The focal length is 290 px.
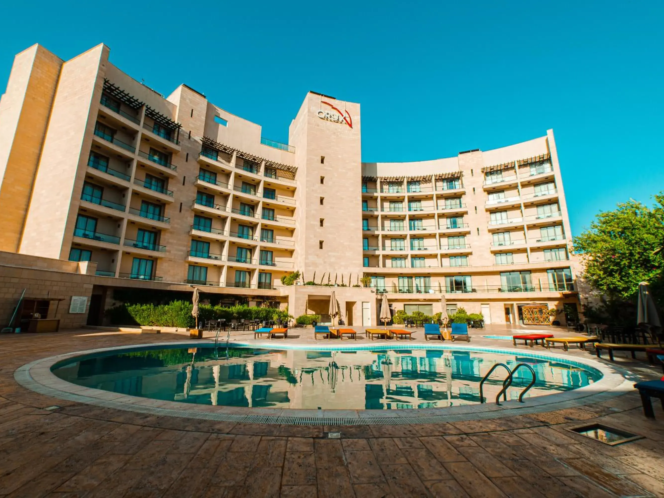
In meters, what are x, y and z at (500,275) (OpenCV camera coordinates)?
(19.49, 3.05, 34.53)

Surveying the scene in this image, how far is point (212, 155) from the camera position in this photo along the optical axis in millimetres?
30987

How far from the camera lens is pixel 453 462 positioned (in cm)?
324

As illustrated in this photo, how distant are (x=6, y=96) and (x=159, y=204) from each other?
1413cm

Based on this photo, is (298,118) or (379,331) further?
(298,118)

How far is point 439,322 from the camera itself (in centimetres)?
2612

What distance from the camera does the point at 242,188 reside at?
33060 mm

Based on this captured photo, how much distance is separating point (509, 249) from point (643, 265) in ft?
48.2

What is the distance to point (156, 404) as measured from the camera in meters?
4.94

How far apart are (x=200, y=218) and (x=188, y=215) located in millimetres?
1436

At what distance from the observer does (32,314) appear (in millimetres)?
15227

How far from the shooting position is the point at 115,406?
15.5 ft

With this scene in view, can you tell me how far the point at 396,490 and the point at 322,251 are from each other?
27958mm

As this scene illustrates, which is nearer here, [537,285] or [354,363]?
[354,363]

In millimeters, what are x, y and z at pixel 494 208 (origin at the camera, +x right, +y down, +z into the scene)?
(19791, -4929, 36390)

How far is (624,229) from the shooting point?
21332 millimetres

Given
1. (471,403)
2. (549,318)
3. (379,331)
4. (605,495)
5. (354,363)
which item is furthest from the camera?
(549,318)

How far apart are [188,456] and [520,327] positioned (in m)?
33.3

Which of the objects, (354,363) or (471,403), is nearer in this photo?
(471,403)

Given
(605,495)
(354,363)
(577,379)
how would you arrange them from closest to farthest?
(605,495) → (577,379) → (354,363)

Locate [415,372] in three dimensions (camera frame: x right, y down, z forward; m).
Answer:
(2.86, 4.26, 10.13)

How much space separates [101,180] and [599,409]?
3026 centimetres

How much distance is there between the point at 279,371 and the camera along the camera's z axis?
9735mm
